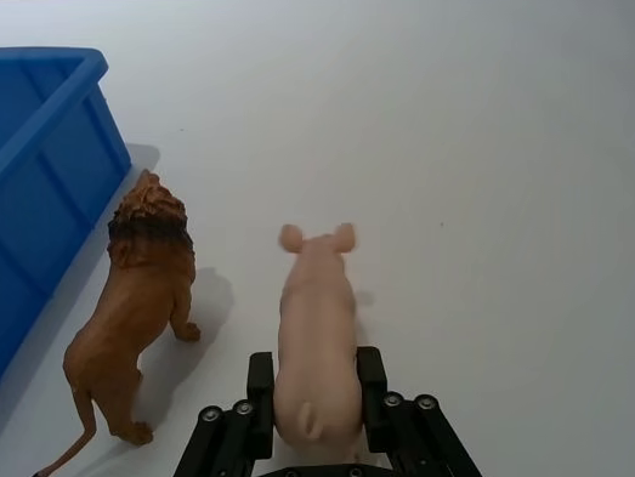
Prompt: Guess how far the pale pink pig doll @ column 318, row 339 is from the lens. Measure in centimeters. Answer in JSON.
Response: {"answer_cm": 16.2}

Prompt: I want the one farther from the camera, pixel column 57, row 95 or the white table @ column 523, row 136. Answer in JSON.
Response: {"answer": "white table @ column 523, row 136"}

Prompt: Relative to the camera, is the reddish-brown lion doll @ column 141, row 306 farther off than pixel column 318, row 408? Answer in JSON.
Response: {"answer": true}

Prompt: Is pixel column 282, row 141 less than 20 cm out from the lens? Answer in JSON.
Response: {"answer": false}

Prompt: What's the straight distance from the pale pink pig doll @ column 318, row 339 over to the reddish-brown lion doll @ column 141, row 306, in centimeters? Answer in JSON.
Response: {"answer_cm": 6.7}

